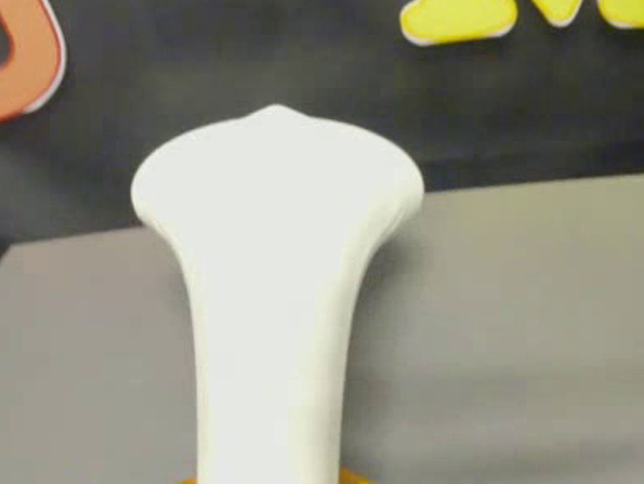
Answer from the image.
Estimate depth: the grey table seen at (x=610, y=360). (in metres) Digits only. 0.191
Need depth of the surface at (x=449, y=322) from the camera. (in metres) Digits only. 0.228
How far from the camera would you say the surface at (x=605, y=277) is? (in metres) Digits only. 0.230
What is the depth separation between the surface at (x=63, y=441) and the surface at (x=573, y=156), the farther of the two? (in metres) Digits only. 0.349
how far away is the surface at (x=467, y=110) from the camera in this shot
(in metres) Digits only. 0.517
